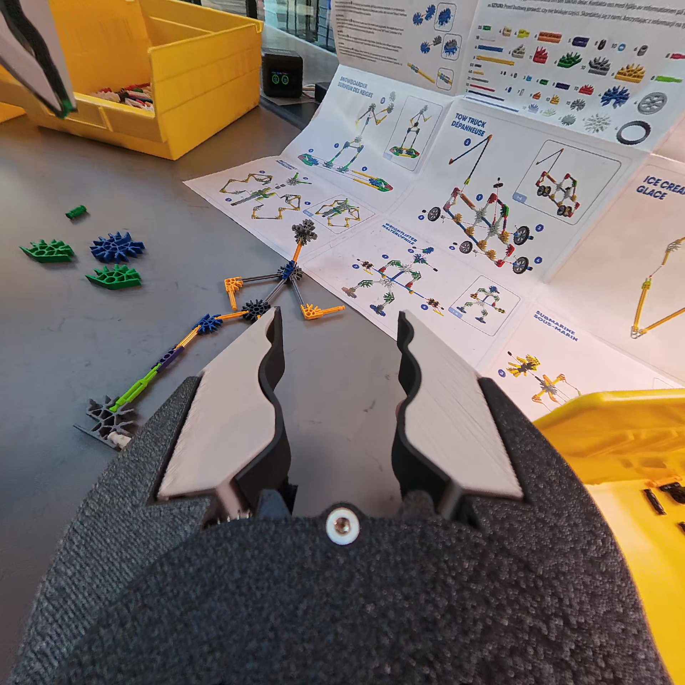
How far into the scene is the point at [275, 259], counting from the camera (cm)? Roughly is fine. Digits only.

27

How far into the scene is the point at [577, 232], counting from the camera (cm)? Roughly is fine. Digits only.

26

How far into the scene is the point at [101, 414], counting from the camera (cm)? Roughly is fine. Digits only.

16

How far into the scene is the point at [658, 290], counting from the camera (cm)? Roughly is fine. Digits only.

25

How far into the scene is the point at [487, 387], counting from the camera (cm)? Roughly is fine. Digits only.

9

How far into the scene is the point at [489, 120], counting from the camera (cm)? Roughly is fine. Digits only.

29

how far between the point at [101, 414] and the point at [275, 259]
[cm] Roughly is fine. Digits only.

18

Find the depth of the point at [328, 439]. [cm] Roughly is fine. Digits only.

18

